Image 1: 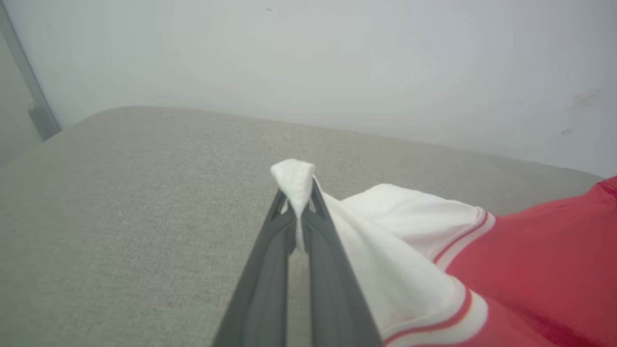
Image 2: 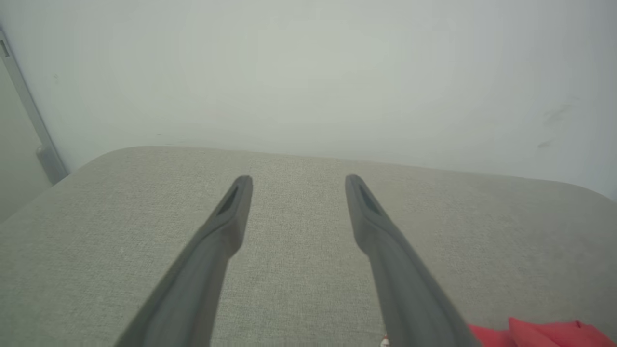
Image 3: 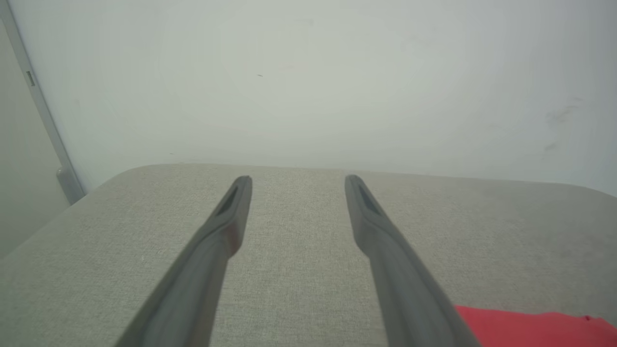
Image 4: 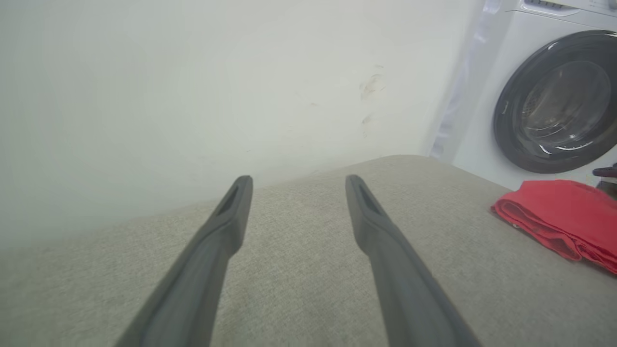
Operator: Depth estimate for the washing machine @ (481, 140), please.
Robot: Close to 33.9in.
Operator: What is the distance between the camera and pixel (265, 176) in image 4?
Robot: 21.8in, roughly.
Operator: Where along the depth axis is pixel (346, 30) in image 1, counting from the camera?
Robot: Around 20.4in.
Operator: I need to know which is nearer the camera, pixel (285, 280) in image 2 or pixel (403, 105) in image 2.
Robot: Pixel (285, 280) in image 2 is nearer the lens.
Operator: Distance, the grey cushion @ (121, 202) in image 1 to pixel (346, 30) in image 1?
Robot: Around 20.3in.
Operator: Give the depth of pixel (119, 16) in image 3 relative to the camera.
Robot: That's 21.4in.
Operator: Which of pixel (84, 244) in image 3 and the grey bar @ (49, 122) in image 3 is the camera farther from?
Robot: Farther: the grey bar @ (49, 122) in image 3
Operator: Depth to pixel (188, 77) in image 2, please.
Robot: 23.3in from the camera.
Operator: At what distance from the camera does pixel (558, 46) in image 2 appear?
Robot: I'd estimate 21.3in.
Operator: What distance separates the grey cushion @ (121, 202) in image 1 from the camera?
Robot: Looks like 9.3in.
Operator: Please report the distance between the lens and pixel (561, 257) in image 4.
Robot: It's roughly 9.9in from the lens.
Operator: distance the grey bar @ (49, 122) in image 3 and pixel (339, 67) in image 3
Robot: That's roughly 33.8in.
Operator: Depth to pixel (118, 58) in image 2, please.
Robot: The camera is 22.4in from pixel (118, 58) in image 2.
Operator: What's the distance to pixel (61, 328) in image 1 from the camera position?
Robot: The camera is 5.8in from pixel (61, 328) in image 1.
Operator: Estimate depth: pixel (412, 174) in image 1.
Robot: It's about 13.6in away.
